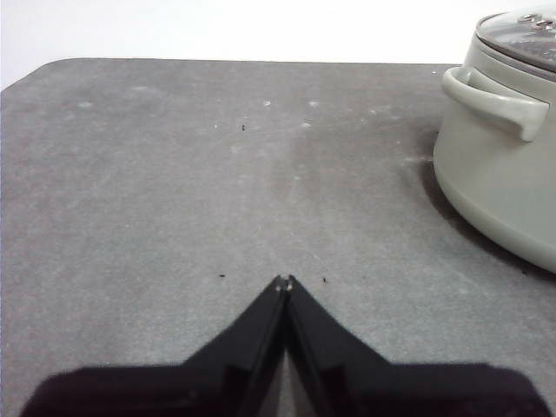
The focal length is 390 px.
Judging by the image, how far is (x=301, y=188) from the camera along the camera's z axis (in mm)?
370

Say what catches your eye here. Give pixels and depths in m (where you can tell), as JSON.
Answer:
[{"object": "lid", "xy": [526, 36]}, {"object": "pot", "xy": [504, 166], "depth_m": 0.262}]

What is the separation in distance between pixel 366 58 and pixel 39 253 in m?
0.61

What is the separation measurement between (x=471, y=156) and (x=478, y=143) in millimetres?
12

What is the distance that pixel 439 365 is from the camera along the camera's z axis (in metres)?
0.06

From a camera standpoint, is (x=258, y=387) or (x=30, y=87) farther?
(x=30, y=87)

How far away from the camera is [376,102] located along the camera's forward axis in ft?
1.81

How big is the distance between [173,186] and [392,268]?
0.21 meters

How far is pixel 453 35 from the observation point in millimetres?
695

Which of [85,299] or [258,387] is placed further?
[85,299]

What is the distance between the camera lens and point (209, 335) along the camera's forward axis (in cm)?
23.8

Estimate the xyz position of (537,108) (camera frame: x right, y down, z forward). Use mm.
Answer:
(147, -59, 230)

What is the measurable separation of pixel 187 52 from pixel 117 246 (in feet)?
1.64

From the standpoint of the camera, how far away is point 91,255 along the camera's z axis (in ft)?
0.95

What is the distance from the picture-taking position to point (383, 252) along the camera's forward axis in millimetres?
302

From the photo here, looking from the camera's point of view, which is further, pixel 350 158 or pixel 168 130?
pixel 168 130

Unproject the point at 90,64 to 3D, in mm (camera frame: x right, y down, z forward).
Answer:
(-321, -240, 659)

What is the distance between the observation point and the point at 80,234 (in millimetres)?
309
